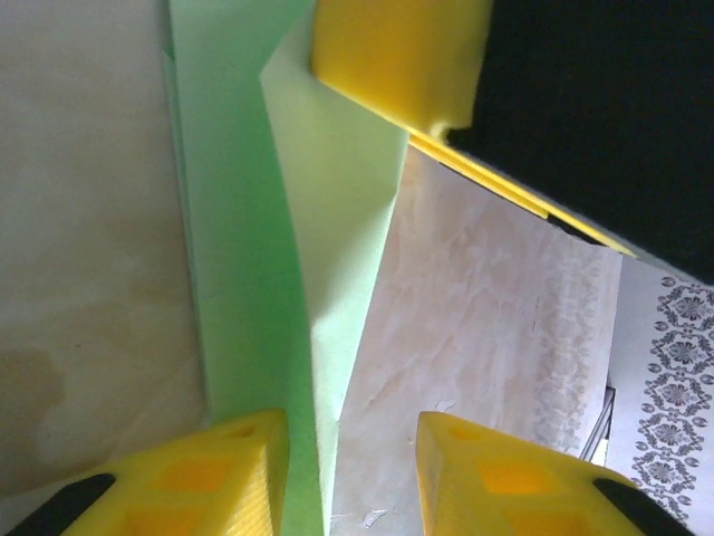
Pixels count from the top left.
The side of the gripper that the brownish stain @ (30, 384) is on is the left.
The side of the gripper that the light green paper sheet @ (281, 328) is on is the left.
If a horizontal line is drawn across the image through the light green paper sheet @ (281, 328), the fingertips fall below it.
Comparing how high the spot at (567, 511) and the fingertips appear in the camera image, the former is lower.
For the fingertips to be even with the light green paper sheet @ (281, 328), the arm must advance 1.7cm.
